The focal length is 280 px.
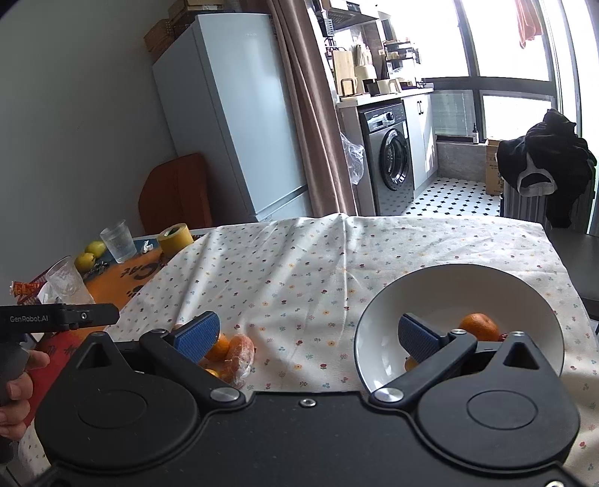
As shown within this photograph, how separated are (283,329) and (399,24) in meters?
2.984

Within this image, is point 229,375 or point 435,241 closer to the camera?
point 229,375

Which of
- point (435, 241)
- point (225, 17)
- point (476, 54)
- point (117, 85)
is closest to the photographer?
point (435, 241)

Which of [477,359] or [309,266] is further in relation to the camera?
[309,266]

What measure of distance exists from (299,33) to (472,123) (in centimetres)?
199.0

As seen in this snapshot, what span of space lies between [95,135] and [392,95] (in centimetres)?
176.6

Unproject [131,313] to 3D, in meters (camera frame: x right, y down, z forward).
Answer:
(-0.310, 0.117, 0.414)

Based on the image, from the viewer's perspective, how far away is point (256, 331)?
0.328 metres

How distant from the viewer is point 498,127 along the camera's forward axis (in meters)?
1.965

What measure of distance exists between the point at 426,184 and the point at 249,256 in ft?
7.388

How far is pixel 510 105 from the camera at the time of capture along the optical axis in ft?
5.819

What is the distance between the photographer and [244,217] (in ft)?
3.765

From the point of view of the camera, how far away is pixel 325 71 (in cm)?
111.0

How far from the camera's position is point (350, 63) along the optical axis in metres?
1.449

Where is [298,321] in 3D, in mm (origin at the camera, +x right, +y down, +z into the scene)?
(-11, 90, 331)

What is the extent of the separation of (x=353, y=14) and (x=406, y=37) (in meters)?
0.852

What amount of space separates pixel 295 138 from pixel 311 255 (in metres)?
0.889

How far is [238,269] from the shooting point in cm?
47.1

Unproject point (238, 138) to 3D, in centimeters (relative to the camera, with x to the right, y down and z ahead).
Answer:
(-25.9, -41.0, 97.7)

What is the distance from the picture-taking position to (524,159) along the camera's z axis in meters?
0.795

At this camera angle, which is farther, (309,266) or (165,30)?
(165,30)

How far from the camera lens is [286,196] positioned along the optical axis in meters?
1.217

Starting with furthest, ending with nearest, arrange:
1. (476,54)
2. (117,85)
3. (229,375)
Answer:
(476,54), (117,85), (229,375)
